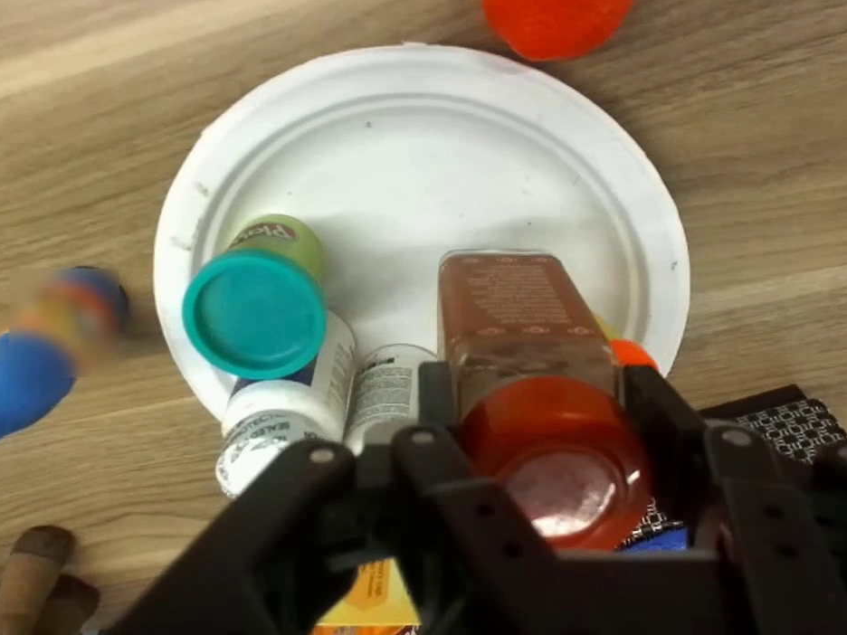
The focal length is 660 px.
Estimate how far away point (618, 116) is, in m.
0.247
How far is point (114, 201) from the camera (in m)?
0.273
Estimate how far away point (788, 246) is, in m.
0.273
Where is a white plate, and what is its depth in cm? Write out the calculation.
Location: (425, 147)
Edges: (154, 246), (669, 195)
Span in pixels = √((669 - 154)² + (246 - 195)²) = 518 px
Actual span ≈ 19.6 cm
Distance = focal length · actual span / span in pixels = 660 · 19.6 / 518 = 25.0 cm
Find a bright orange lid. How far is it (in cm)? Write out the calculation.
Location: (549, 441)
Edges: (498, 390), (636, 524)
Span in pixels = √((636 - 498)² + (524 - 390)²) = 192 px
Actual span ≈ 4.1 cm
Distance = focal length · actual span / span in pixels = 660 · 4.1 / 192 = 14.1 cm
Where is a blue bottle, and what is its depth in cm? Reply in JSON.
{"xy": [63, 333], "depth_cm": 25.5}
